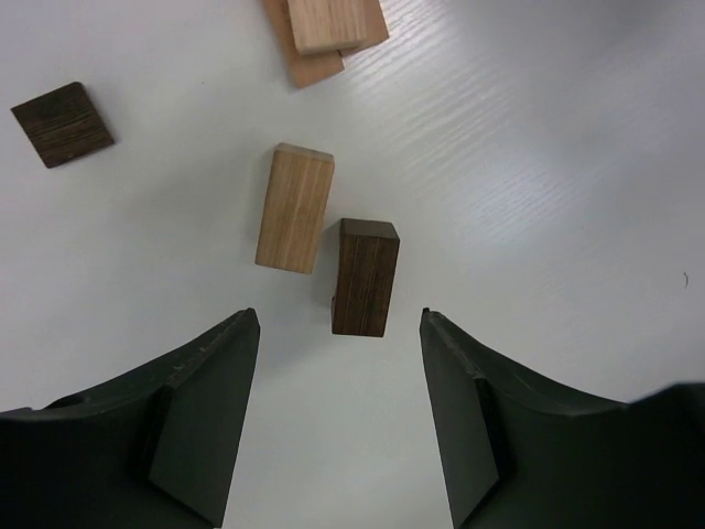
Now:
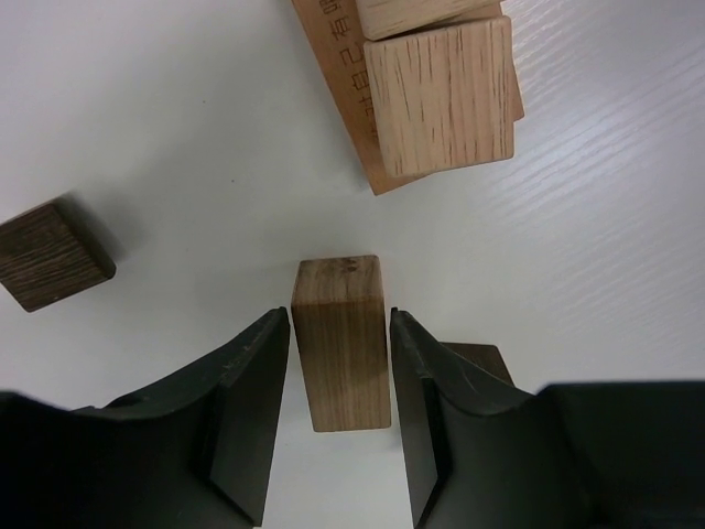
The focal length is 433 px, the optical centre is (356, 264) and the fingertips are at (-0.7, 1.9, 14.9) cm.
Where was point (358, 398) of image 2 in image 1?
[295, 240]
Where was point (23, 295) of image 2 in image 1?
[46, 153]
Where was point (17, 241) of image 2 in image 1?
[48, 109]
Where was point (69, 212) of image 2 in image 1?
[87, 92]
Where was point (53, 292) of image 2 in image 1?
[69, 151]
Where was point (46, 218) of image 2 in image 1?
[72, 91]
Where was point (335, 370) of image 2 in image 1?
[287, 209]
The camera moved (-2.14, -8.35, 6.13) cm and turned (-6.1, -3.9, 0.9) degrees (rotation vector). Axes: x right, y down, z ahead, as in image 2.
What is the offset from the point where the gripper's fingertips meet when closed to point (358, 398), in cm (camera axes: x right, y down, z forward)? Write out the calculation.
Same point in image 1: (295, 240)
Lens distortion: small
Without the rotation = (295, 240) rotated by (6.1, 3.9, -0.9) degrees = (324, 194)
Disparity in y = 194 − 398 = -204 px
Pixels from centre = 194 − 264 = -70 px
Depth = (focal length × move down − pixels from centre × move ahead) ÷ disparity = (433 × (-8.35) − (-70) × 6.13) ÷ (-204) = (-3615.55 − (-429.1)) ÷ (-204) = -3186.45 ÷ (-204) = 15.6 cm
Right of the camera = (x − centre x) × depth ÷ focal length = (358 − 356) × 15.6 ÷ 433 = 0.1 cm
Down from the camera = (y − centre y) × depth ÷ focal length = (398 − 264) × 15.6 ÷ 433 = 4.8 cm
Offset = (right, down, depth) − fingertips = (0.1, 4.8, 15.6) − (-0.7, 1.9, 14.9) = (0.8, 2.9, 0.7) cm
Between the fingers? no
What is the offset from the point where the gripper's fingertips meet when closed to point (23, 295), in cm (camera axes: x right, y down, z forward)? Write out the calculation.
Same point in image 1: (46, 153)
Lens distortion: small
Without the rotation = (46, 153) rotated by (6.1, 3.9, -0.9) degrees = (78, 113)
Disparity in y = 113 − 295 = -182 px
Pixels from centre = 113 − 264 = -151 px
Depth = (focal length × move down − pixels from centre × move ahead) ÷ disparity = (433 × (-8.35) − (-151) × 6.13) ÷ (-182) = (-3615.55 − (-925.63)) ÷ (-182) = -2689.92 ÷ (-182) = 14.8 cm
Right of the camera = (x − centre x) × depth ÷ focal length = (23 − 356) × 14.8 ÷ 433 = -11.4 cm
Down from the camera = (y − centre y) × depth ÷ focal length = (295 − 264) × 14.8 ÷ 433 = 1.1 cm
Offset = (right, down, depth) − fingertips = (-11.4, 1.1, 14.8) − (-0.7, 1.9, 14.9) = (-10.7, -0.8, -0.1) cm
Between the fingers? no
